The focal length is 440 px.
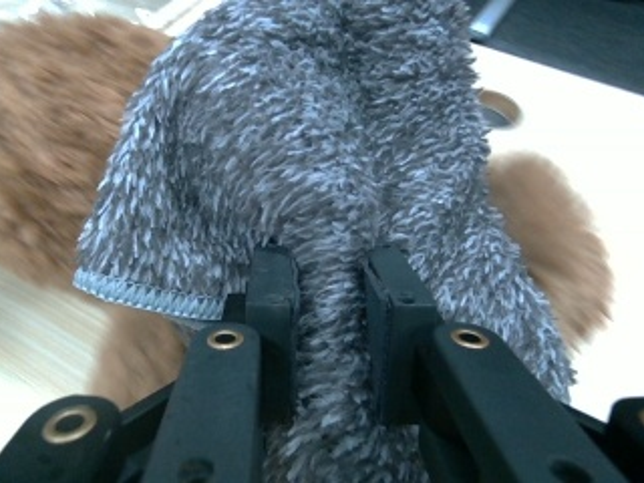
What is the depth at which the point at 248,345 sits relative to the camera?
0.222 feet

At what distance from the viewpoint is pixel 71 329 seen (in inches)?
8.79

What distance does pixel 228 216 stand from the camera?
0.093m

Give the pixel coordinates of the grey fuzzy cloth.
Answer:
(331, 129)

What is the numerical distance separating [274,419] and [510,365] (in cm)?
4.1

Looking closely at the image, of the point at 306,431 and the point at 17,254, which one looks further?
the point at 17,254

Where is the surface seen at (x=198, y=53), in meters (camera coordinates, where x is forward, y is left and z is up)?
(0.091, 0.026, 0.040)

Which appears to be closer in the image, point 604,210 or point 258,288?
point 258,288

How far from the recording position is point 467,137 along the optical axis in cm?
11.5

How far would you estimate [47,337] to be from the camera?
219 millimetres

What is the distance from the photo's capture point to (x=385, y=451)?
0.085 meters

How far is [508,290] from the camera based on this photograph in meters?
0.105

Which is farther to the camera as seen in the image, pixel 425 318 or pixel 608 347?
pixel 608 347

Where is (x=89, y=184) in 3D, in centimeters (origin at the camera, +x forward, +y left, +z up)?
(14.5, 8.1, 2.0)

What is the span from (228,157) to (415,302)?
4.8 centimetres

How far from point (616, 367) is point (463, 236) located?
0.196 meters

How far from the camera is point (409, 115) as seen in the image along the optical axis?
110mm

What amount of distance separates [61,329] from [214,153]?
0.616 feet
